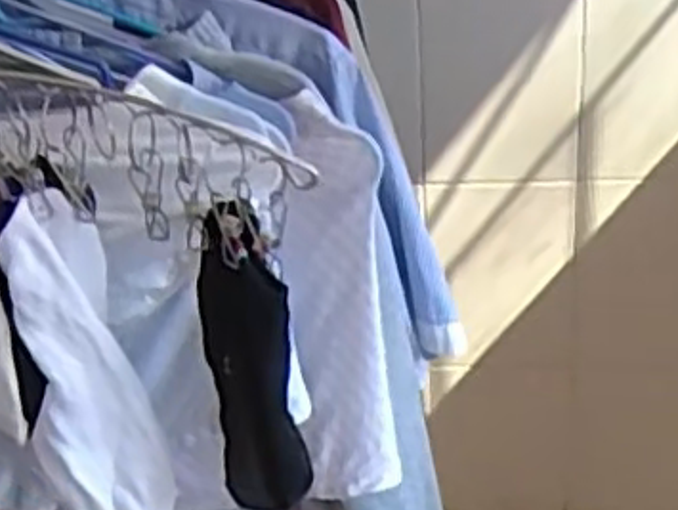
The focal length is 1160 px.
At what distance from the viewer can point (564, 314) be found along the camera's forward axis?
1.55 metres

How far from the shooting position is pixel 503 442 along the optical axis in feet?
5.46

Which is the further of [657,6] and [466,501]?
[466,501]

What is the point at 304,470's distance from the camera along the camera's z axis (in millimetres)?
663

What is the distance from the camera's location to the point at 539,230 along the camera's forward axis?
151.0 centimetres

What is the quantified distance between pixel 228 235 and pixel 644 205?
989 mm

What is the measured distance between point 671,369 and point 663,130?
362 mm

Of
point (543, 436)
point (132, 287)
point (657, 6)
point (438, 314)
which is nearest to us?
point (132, 287)

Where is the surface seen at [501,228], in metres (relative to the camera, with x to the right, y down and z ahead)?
(0.212, -0.035, 1.518)

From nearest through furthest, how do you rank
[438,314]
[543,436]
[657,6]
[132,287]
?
[132,287] → [438,314] → [657,6] → [543,436]

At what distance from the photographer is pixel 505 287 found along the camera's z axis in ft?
5.08

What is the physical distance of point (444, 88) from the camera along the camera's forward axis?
144.1 centimetres

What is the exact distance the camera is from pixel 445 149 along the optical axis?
1453 mm

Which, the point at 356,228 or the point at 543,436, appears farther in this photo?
the point at 543,436

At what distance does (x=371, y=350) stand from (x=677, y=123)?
80.5 centimetres

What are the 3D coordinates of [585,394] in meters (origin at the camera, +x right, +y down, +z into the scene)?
(0.339, 0.192, 1.610)

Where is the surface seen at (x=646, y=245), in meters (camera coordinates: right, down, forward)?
(0.398, -0.013, 1.511)

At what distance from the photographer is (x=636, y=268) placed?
1.53 m

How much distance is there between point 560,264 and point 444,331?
0.73 metres

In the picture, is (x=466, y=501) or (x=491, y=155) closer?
(x=491, y=155)

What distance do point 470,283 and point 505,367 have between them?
0.450 ft

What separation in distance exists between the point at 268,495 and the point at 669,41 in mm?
924

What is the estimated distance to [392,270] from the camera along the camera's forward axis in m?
0.78
